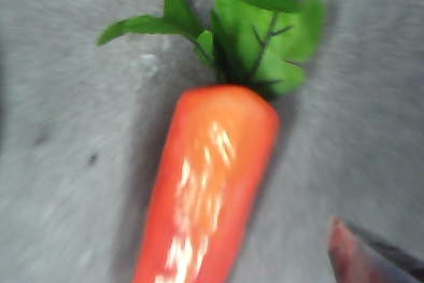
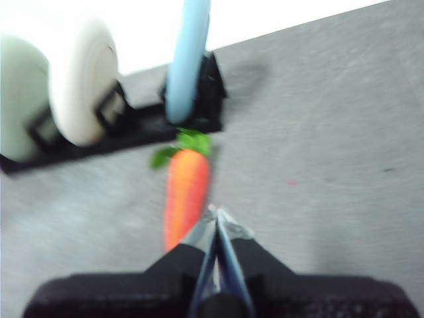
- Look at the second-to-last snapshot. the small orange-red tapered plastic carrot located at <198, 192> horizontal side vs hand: Right
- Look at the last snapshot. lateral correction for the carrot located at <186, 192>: Left by 3.1 cm
